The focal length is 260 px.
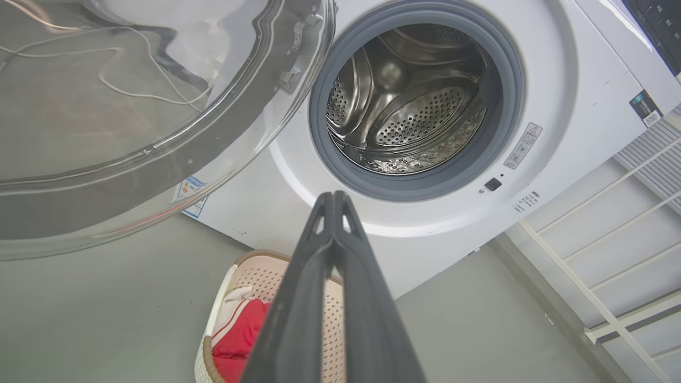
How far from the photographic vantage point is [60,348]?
1.211 feet

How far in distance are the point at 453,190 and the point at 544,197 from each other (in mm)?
166

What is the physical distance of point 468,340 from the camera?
927mm

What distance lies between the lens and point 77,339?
15.27 inches

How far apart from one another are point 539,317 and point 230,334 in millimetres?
1664

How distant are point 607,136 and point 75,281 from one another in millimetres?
924

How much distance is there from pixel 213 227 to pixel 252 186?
17.9 cm

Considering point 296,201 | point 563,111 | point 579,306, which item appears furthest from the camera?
point 579,306

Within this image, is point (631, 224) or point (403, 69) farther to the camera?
point (631, 224)

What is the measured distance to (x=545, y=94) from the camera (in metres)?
0.395

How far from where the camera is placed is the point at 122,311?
17.52 inches

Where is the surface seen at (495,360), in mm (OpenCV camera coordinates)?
(574, 650, 929)

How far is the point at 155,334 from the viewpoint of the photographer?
45.2 cm

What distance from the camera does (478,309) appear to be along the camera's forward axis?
3.599 ft

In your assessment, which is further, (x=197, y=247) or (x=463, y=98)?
(x=463, y=98)

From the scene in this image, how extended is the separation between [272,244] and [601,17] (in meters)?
0.691

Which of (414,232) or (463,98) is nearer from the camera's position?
(414,232)

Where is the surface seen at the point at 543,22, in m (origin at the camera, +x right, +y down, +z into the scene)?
(0.277, -0.219, 0.340)

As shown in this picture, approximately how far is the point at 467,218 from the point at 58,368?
2.386 feet

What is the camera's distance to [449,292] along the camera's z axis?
3.499 feet

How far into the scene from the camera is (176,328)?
1.558ft

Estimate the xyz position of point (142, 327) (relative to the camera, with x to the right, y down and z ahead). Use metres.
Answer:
(-0.344, 0.254, 0.448)

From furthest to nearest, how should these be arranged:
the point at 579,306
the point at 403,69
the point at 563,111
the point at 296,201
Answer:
the point at 579,306 > the point at 403,69 > the point at 296,201 > the point at 563,111
